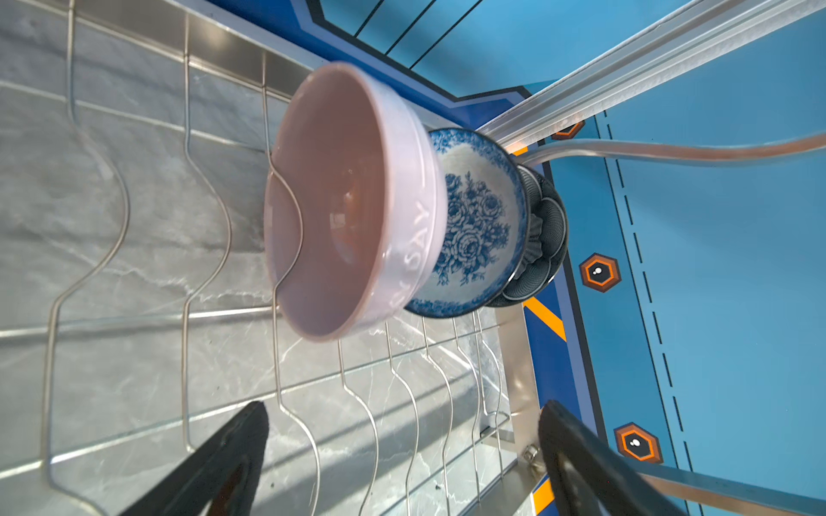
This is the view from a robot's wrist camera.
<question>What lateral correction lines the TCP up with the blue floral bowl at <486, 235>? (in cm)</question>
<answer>Right by 5.9 cm</answer>
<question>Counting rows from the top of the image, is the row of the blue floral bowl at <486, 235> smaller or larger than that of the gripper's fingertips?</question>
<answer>Smaller</answer>
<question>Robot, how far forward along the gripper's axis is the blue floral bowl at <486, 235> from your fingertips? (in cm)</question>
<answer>13.6 cm</answer>
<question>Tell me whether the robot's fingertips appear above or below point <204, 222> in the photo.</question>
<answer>Below</answer>
